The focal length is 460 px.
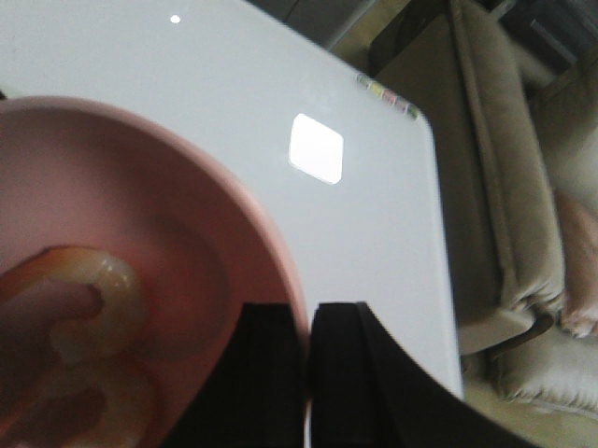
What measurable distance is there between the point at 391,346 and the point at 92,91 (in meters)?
0.46

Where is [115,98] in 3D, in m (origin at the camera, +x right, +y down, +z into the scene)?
(-0.187, -0.119, 0.479)

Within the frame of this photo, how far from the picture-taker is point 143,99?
499 mm

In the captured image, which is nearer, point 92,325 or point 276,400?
point 276,400

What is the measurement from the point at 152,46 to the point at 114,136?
462mm

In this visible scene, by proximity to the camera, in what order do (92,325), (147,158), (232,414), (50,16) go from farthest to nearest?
(50,16) → (92,325) → (147,158) → (232,414)

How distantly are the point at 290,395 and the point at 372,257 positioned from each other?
0.52m

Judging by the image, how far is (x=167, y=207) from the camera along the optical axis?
0.15 metres

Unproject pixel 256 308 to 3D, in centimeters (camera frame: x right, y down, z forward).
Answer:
(-0.9, 2.2, 10.5)

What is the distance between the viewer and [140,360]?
0.539ft

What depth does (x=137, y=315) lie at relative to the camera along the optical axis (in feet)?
0.53

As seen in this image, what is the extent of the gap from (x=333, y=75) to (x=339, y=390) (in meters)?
0.69

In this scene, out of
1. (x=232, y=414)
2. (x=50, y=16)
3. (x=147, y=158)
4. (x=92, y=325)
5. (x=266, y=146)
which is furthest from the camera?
(x=266, y=146)

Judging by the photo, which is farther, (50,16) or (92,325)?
(50,16)

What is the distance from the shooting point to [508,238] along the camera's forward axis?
101.1cm

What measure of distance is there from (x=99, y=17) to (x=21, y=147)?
17.94 inches

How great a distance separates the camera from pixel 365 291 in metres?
0.56

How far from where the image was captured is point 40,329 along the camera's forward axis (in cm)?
15.4

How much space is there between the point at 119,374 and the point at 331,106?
1.905ft

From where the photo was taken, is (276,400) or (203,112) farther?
(203,112)

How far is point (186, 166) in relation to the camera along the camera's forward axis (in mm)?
135

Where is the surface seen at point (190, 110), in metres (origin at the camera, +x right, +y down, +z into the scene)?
(-0.122, -0.118, 0.529)

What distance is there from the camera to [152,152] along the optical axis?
13.3cm
